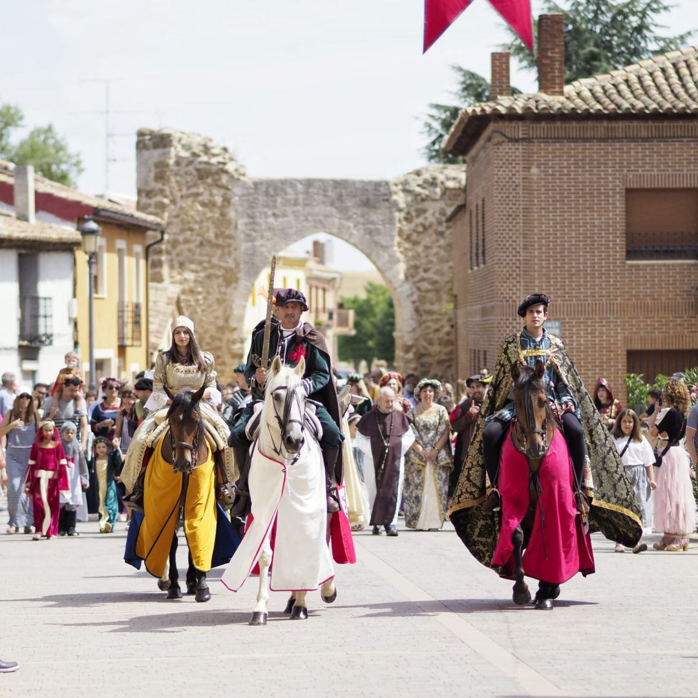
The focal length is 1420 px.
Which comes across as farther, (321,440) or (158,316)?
(158,316)

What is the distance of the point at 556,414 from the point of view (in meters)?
10.3

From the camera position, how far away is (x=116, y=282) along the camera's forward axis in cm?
4112

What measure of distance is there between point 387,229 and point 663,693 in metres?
36.8

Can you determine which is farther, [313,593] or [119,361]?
[119,361]

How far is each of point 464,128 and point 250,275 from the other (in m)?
15.4

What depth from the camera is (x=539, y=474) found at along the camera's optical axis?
33.4 feet

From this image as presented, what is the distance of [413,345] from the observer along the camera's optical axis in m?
43.7

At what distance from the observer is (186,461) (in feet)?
35.1

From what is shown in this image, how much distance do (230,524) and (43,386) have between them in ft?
38.3

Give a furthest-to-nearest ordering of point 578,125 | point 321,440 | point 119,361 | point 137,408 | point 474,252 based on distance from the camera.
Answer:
point 119,361 → point 474,252 → point 578,125 → point 137,408 → point 321,440

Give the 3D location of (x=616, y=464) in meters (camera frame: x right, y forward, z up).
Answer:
(2.01, 10.63, -0.87)

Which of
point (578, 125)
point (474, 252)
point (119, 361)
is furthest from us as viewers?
point (119, 361)

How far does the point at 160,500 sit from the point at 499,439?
8.84 feet

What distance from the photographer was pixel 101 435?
1830cm

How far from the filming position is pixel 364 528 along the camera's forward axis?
1770 cm

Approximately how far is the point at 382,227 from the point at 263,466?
112 feet

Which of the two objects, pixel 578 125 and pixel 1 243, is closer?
pixel 578 125

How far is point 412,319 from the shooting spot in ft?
144

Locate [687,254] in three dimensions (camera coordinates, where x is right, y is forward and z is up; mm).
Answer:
(6567, 27453, 1822)

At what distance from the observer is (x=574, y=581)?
12.1 metres

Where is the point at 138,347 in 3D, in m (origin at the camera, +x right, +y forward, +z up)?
(-6.35, 42.75, 0.05)

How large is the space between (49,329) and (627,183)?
1680 cm
